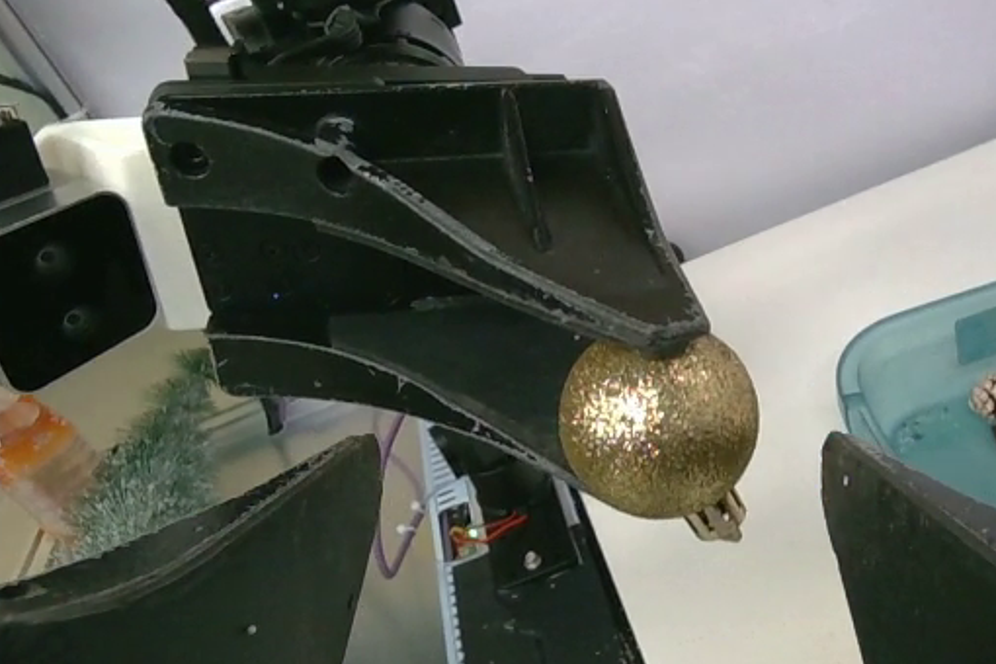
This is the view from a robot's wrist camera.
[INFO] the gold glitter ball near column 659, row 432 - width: 36 millimeters
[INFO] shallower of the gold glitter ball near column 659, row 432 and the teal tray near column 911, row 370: the gold glitter ball
